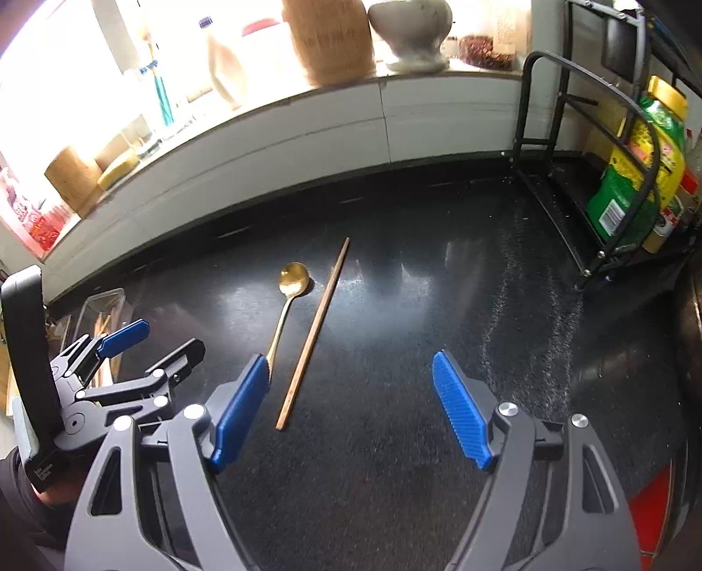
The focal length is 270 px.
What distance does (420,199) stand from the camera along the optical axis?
1.179ft

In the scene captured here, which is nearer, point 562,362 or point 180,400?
point 562,362

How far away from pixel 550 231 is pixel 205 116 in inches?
20.66

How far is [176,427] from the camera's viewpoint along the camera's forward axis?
0.199 feet

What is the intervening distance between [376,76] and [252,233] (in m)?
0.29

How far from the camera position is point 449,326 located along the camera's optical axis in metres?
0.26

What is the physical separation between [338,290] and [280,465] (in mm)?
203

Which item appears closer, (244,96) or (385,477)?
(385,477)

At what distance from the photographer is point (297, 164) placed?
33.8 centimetres

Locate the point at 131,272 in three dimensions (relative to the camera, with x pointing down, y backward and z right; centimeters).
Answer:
(-3.5, -43.1, -47.3)

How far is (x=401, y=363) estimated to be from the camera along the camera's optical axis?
0.25 meters

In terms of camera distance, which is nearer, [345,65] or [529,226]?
[345,65]

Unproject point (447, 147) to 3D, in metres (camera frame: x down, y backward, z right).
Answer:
(-0.202, -0.331, 0.136)

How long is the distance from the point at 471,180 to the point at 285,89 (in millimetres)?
299

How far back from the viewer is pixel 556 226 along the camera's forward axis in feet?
0.86

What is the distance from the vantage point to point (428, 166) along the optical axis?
1.136 ft

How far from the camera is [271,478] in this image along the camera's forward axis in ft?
0.70
